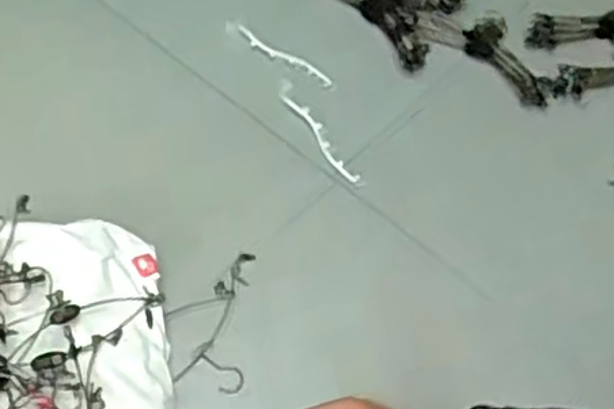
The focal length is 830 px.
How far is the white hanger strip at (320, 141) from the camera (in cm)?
127.0
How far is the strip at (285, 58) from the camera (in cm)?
136.5
